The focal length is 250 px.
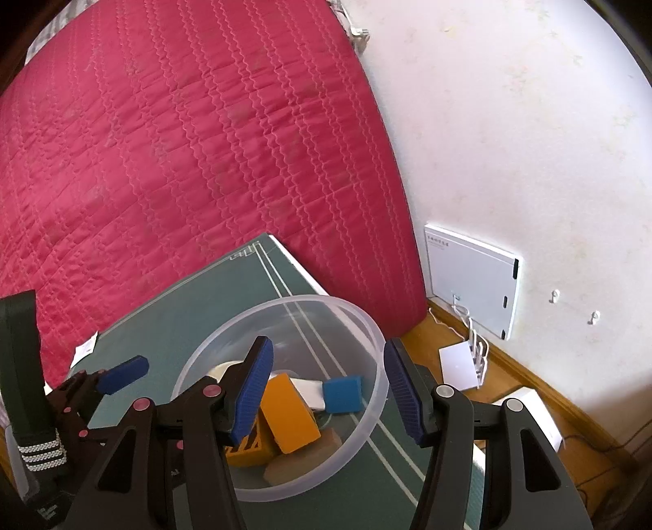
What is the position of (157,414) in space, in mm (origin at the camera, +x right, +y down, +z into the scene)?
(-57, 46, 62)

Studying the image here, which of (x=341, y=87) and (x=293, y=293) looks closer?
(x=293, y=293)

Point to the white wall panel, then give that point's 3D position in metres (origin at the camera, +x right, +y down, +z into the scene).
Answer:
[469, 277], at (0.483, -0.001, 0.762)

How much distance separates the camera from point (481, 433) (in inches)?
2.38

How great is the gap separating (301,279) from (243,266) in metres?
0.19

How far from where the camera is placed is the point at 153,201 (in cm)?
54.7

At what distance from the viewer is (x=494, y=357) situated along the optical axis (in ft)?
2.54

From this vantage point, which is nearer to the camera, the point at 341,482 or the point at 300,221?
the point at 341,482

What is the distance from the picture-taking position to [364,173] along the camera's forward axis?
761 mm

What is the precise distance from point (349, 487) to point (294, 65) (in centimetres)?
88.8

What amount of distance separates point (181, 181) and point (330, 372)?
0.62 meters

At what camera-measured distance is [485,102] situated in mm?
392

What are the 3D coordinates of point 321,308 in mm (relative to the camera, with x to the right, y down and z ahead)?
(-6, 34, 287)

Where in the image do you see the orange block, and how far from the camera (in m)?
(289, 412), 0.159 m

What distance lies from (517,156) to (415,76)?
1.187 feet

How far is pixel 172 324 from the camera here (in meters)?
0.42

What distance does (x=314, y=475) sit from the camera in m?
0.12

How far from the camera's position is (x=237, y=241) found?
2.246 ft

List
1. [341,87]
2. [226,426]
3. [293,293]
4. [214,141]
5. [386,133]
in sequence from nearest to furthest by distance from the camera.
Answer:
[226,426] < [293,293] < [214,141] < [341,87] < [386,133]
